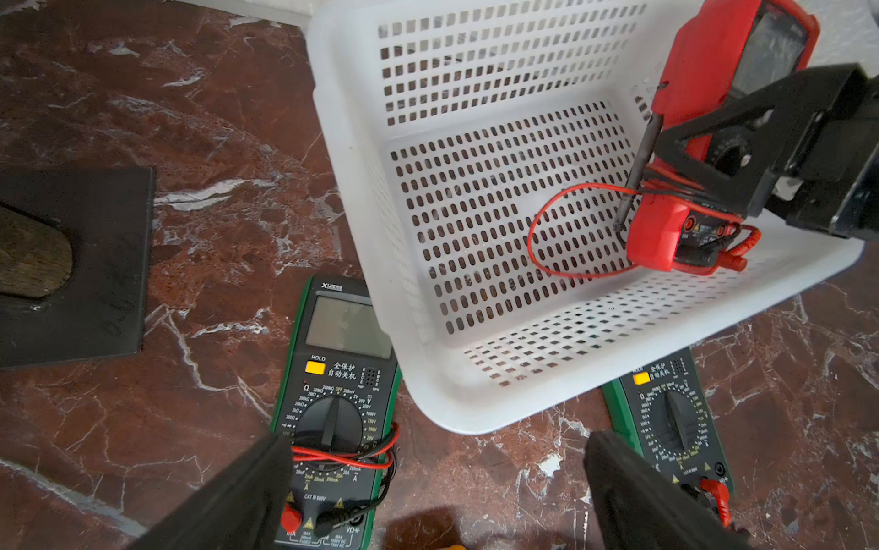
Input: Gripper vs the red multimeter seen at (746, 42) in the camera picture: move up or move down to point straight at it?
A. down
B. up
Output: B
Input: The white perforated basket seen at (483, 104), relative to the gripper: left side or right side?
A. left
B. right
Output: B
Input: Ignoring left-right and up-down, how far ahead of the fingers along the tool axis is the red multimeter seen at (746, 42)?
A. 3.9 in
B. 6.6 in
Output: B
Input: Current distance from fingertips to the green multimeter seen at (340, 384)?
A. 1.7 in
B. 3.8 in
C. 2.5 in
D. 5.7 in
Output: D
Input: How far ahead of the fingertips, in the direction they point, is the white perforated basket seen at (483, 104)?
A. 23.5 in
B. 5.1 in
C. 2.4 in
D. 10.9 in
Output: D
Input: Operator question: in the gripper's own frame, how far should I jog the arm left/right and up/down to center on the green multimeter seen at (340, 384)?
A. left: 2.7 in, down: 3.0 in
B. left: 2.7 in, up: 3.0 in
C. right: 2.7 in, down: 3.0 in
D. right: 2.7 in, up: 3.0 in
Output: A
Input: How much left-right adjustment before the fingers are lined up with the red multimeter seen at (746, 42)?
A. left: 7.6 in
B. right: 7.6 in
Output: B
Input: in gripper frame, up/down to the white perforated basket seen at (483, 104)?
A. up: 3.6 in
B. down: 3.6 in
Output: A
